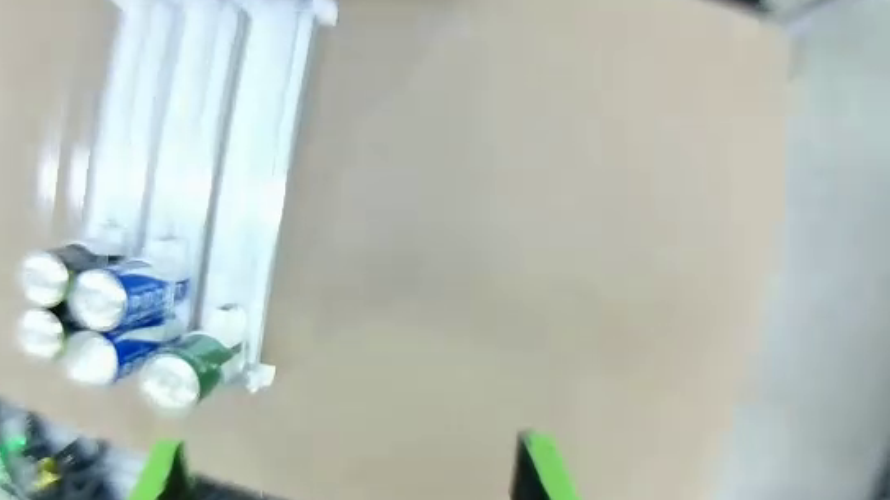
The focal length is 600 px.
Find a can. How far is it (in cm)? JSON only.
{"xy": [127, 295], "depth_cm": 45.7}
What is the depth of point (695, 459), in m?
0.529
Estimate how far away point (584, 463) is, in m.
0.548
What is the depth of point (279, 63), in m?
0.550
